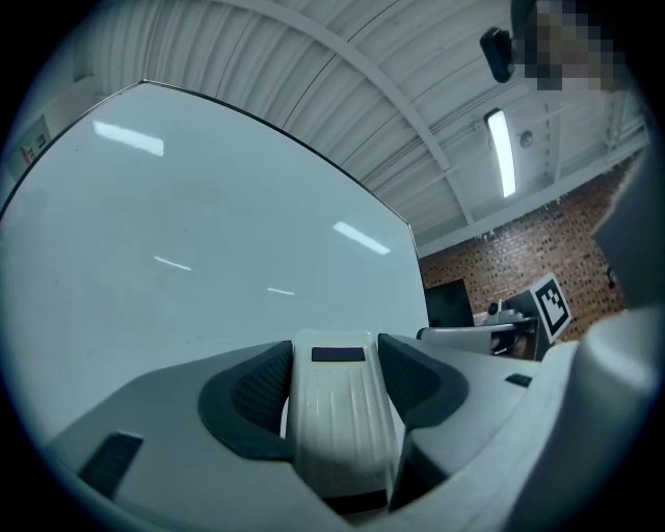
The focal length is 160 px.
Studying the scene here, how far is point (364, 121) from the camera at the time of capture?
3.606 feet

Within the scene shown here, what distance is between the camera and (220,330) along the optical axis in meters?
0.150

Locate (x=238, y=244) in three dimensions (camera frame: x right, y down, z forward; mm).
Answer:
(-130, -28, 197)

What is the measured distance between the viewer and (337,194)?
0.402m

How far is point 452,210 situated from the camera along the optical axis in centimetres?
202.2

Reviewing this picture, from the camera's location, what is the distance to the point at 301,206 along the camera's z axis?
30.1cm

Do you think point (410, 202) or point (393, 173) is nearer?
point (393, 173)

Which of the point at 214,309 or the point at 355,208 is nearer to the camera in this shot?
the point at 214,309

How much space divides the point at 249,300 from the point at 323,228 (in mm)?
203

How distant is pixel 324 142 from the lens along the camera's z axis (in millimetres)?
1304

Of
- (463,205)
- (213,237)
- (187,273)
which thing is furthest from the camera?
(463,205)

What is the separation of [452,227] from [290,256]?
3001 mm

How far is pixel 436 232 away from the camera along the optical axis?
248.4 cm

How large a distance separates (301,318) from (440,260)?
2.844 metres

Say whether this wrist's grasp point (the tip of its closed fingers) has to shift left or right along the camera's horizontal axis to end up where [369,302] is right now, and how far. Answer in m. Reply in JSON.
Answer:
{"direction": "right", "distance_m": 0.073}

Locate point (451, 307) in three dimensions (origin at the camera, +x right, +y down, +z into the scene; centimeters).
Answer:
(134.4, 47.8, 149.9)

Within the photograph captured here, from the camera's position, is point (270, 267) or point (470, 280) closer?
point (270, 267)

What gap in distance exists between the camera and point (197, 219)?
16.8cm

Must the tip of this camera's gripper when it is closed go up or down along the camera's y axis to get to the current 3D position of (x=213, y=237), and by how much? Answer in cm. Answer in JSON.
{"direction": "up", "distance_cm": 9.0}

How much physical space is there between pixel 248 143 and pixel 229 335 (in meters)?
0.361

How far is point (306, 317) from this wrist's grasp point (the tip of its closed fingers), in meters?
0.130

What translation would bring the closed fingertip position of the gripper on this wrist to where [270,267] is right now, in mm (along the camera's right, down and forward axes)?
(-98, -50, 109)

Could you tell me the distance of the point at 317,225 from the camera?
311 millimetres

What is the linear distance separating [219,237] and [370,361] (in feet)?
0.726

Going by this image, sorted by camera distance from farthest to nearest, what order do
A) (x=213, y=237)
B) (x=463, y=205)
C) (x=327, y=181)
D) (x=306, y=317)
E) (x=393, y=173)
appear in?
(x=463, y=205), (x=393, y=173), (x=327, y=181), (x=306, y=317), (x=213, y=237)

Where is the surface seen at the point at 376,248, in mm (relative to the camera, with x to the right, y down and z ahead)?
(125, -46, 436)

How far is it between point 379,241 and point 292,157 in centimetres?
33.6
